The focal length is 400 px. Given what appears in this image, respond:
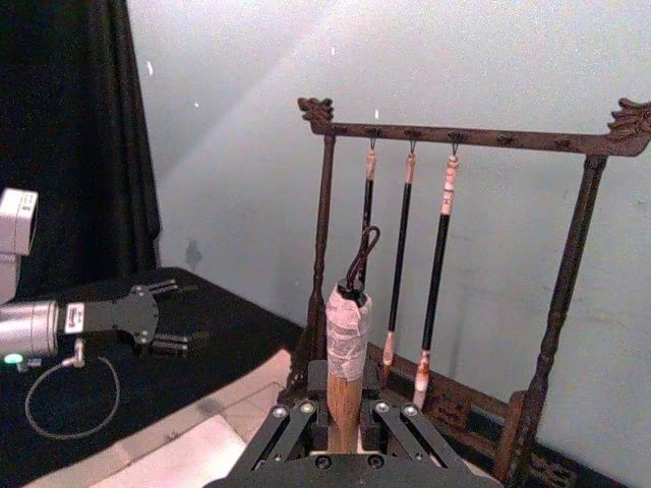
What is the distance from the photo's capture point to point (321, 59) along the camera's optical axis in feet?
1.889

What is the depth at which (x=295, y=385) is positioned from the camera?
500mm

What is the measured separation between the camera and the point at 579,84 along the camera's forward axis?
379mm

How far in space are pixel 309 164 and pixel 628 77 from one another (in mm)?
405

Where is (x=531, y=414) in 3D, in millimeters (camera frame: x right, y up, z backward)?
(178, -145, -339)

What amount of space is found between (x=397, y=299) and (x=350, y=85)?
0.313 m

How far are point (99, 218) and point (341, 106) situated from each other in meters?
0.695

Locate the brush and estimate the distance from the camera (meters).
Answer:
(345, 346), 0.121 meters

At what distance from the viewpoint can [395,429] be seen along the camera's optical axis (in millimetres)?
125

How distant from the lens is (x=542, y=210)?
16.59 inches

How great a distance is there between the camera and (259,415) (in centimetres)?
48.7

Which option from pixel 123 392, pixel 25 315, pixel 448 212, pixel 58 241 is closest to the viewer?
pixel 448 212

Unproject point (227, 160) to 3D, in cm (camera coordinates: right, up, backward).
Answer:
(-18.5, 16.3, -77.2)

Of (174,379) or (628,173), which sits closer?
(628,173)

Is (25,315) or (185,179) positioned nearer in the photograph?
(25,315)

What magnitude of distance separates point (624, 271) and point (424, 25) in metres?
0.342

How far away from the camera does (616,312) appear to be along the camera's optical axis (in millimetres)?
395

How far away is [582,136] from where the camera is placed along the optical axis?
283mm
